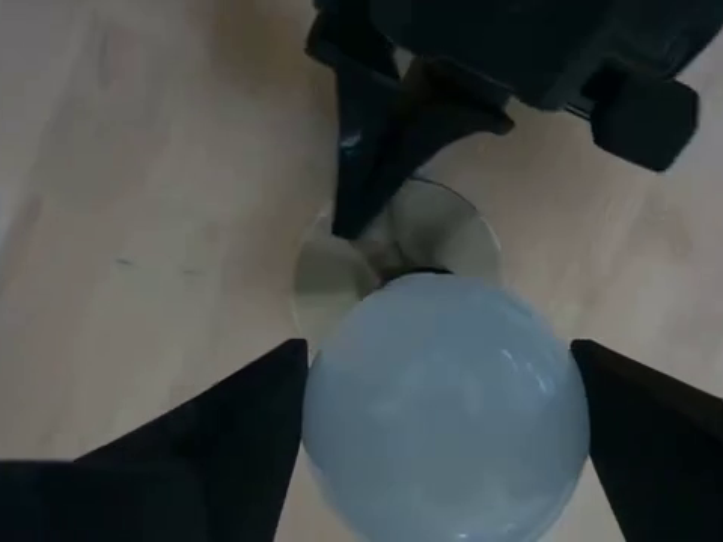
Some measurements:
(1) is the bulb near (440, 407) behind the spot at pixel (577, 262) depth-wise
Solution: no
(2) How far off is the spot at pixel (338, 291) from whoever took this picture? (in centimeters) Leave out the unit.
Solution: 22.9
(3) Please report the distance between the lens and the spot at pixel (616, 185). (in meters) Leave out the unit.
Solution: 0.234
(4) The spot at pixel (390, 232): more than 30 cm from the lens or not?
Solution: no
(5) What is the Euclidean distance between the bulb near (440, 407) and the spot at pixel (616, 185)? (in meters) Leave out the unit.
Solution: 0.194
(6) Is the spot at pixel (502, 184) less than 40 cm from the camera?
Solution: yes
